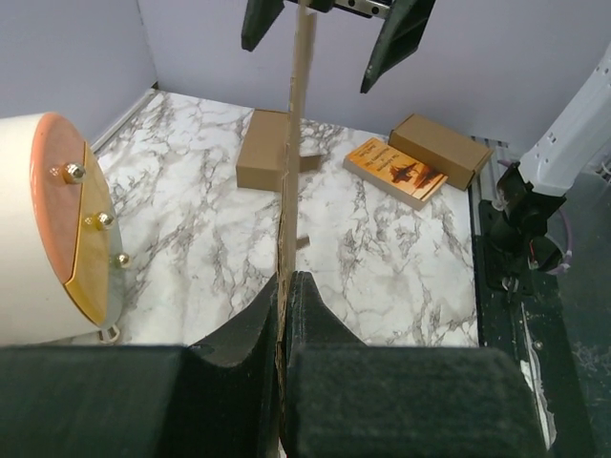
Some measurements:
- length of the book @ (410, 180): 0.177 m
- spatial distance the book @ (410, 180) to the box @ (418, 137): 0.102 m
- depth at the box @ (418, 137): 0.739 m
